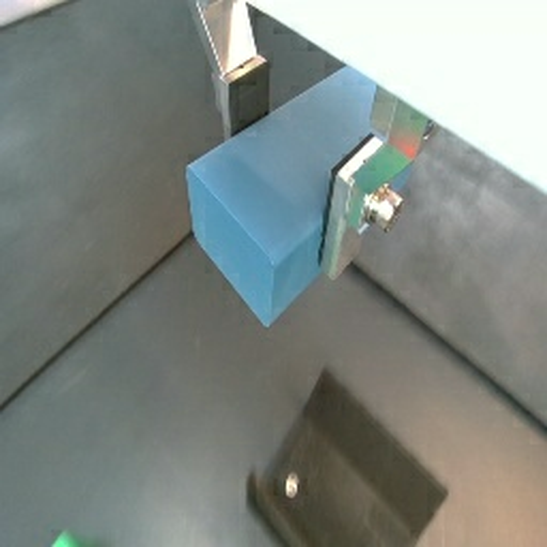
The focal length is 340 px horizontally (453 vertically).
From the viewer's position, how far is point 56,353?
1.069ft

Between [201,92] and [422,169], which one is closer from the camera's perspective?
[422,169]

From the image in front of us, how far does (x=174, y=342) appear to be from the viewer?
34.5 cm

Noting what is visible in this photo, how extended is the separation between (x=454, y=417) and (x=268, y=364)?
18.6cm

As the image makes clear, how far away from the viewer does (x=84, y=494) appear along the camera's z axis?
0.913ft

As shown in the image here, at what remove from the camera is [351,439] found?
0.955ft

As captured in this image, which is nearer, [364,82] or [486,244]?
[364,82]

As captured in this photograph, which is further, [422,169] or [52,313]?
[422,169]

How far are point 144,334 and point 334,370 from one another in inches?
7.81

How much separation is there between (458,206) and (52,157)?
0.41 metres

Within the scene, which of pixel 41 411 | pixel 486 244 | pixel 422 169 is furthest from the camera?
pixel 422 169

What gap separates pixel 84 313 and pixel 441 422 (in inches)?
14.31

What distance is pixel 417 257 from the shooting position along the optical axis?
1.192 ft

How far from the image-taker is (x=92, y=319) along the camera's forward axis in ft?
1.13

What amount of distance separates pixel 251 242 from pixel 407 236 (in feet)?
0.97

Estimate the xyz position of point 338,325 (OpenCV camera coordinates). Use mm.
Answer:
(78, 41, 364)

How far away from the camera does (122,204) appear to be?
0.36m

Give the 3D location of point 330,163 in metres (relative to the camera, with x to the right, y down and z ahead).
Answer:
(0.026, -0.035, 0.140)

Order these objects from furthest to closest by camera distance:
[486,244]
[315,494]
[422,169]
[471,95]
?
[422,169]
[486,244]
[315,494]
[471,95]

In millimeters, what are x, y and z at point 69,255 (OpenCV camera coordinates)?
(-196, -15, 329)

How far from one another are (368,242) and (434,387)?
0.14m

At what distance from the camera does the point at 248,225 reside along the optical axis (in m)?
0.12

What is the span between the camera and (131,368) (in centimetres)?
33.0
